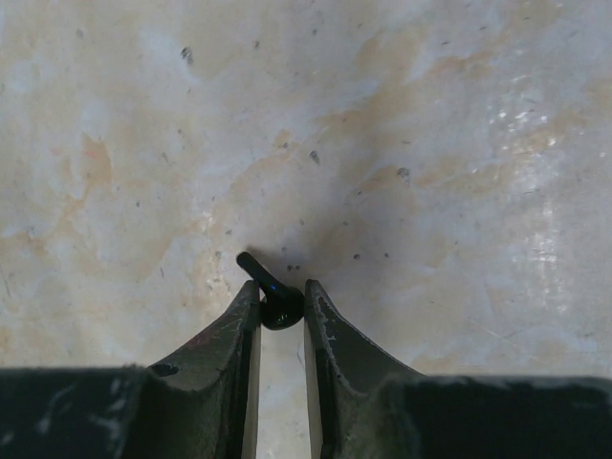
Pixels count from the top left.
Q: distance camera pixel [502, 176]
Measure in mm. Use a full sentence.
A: Looking through the camera, pixel [502, 176] is about 127 millimetres away.
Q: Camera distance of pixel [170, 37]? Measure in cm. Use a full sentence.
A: Measured from the camera, pixel [170, 37] is 14.2 centimetres away.
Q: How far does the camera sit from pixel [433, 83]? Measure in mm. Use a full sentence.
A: The estimated depth of pixel [433, 83] from the camera is 126 millimetres.
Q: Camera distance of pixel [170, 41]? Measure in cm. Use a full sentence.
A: The range from the camera to pixel [170, 41] is 14.2 centimetres.
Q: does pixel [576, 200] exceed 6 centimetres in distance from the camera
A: yes
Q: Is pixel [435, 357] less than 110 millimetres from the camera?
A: no
